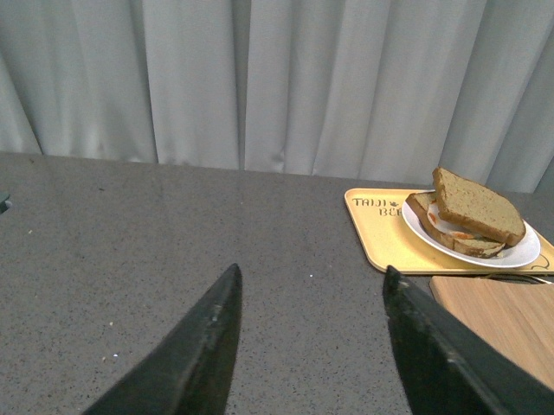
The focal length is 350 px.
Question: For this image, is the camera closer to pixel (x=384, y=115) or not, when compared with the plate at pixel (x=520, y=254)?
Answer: no

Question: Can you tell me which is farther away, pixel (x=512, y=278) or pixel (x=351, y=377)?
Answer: pixel (x=512, y=278)

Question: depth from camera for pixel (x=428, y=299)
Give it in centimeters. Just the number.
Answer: 8.2

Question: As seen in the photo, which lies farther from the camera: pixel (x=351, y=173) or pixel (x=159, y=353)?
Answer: pixel (x=351, y=173)

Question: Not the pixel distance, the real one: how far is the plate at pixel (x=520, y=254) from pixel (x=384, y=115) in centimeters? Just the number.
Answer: 33.0

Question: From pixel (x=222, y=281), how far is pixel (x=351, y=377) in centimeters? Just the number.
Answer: 31.1

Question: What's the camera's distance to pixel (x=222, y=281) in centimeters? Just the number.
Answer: 8.9

